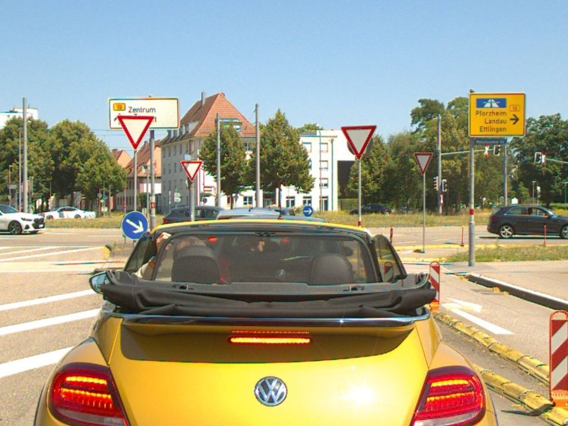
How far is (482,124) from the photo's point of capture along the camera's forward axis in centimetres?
2583

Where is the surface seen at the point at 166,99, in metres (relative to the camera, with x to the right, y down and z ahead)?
(-3.08, -2.85, 25.49)

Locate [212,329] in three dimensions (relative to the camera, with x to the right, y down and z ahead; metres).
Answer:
(-0.25, 0.39, 3.44)

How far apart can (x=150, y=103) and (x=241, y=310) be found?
22203 millimetres

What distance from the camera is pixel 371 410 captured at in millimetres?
3300

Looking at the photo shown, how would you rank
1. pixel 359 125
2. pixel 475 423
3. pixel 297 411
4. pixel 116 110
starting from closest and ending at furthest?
pixel 297 411, pixel 475 423, pixel 359 125, pixel 116 110

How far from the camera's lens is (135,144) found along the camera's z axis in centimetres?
2122

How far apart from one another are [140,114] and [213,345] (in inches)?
881

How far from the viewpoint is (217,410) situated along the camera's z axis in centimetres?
323

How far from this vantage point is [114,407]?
3.55m

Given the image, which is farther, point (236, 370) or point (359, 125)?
point (359, 125)

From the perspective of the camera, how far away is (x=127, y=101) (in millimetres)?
25330

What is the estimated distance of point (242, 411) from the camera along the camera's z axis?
10.9 ft

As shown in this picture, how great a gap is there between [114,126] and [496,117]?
10047 mm

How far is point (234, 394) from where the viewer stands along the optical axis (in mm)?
3316

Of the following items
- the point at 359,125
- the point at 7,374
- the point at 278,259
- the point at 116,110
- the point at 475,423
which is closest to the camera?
the point at 475,423

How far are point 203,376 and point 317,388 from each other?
1.30 ft

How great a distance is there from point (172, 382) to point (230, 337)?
256 millimetres

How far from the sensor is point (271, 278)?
184 inches

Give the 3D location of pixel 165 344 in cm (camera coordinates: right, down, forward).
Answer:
(-43, 45, 350)

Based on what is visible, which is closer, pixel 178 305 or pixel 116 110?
pixel 178 305

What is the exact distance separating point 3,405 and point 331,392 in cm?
486
